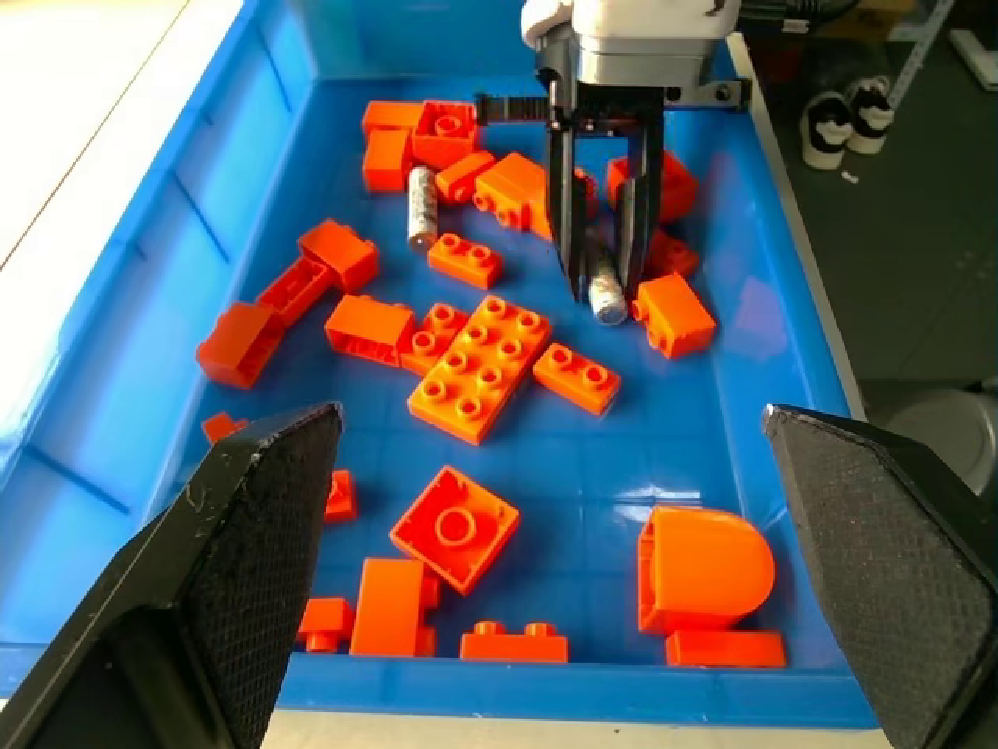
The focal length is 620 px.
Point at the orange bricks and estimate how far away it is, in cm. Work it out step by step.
Location: (479, 367)
Edges: (449, 347), (514, 390)
Span in the image = √((514 - 449)² + (390 - 347)²) = 78 px
True span ≈ 2.9 cm
Depth = focal length × true span / span in the image = 620 × 2.9 / 78 = 23.1 cm
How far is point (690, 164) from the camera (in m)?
0.275
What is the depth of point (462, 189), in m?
0.279
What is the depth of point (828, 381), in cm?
16.8
